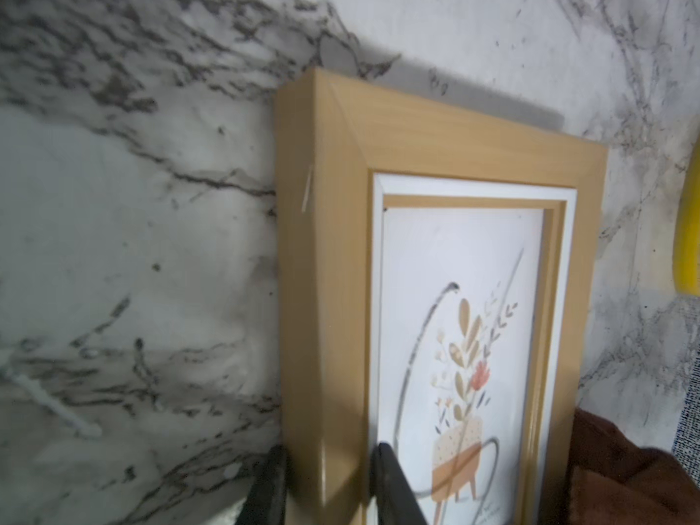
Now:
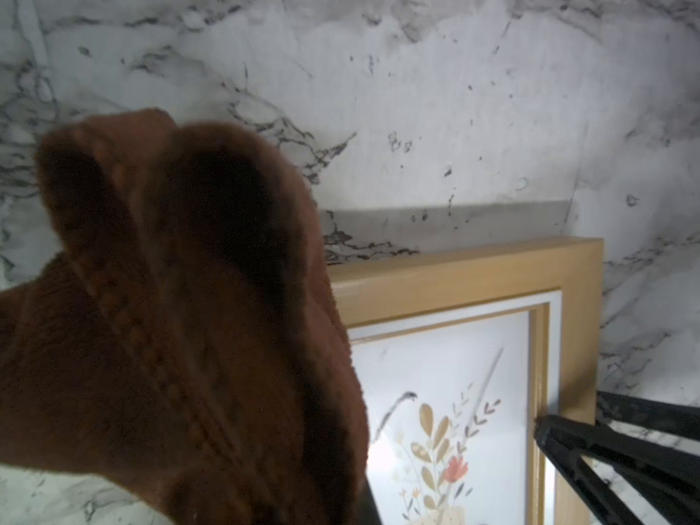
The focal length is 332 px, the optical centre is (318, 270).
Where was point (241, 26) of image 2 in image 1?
out of view
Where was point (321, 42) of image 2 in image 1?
out of view
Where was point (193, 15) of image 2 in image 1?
out of view
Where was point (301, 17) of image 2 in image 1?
out of view
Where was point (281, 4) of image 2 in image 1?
out of view
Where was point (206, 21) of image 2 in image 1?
out of view
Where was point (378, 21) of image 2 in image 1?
out of view
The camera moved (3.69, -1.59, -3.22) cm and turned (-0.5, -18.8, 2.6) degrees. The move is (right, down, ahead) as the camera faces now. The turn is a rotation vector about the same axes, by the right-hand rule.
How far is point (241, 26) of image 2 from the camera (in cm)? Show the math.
In image 1: out of view, so can't triangulate
Depth by eye ≈ 10.0 cm
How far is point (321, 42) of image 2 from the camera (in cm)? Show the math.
In image 1: out of view, so can't triangulate
Depth by eye ≈ 10.6 cm
